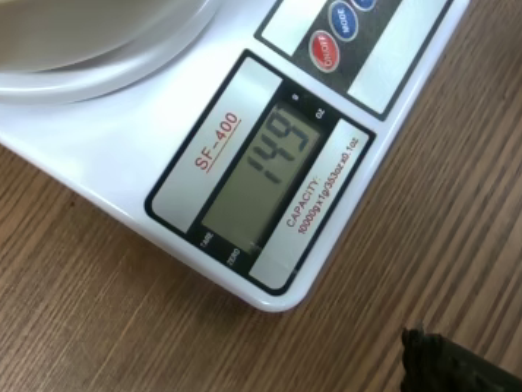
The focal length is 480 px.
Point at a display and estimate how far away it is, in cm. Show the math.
Position in the image: (277, 152)
Edge pixels: (226, 239), (300, 117)
Size in the image = sqrt((300 - 226)^2 + (239 - 117)^2) = 143 px
Physical size ≈ 5.0 cm
Distance from the camera = focal length * physical size / size in the image = 480 * 5.0 / 143 = 16.8 cm
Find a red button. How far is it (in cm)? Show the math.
Position in the image: (326, 53)
Edge pixels: (325, 31), (325, 72)
Size in the image = 72 - 31 = 41 px
Physical size ≈ 1.5 cm
Distance from the camera = focal length * physical size / size in the image = 480 * 1.5 / 41 = 17.6 cm
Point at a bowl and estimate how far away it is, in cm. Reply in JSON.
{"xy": [40, 24], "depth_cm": 9.5}
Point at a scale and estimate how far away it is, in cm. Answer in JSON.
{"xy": [225, 147], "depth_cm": 16.2}
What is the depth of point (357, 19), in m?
0.174
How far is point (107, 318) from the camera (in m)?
0.172
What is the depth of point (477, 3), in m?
0.197
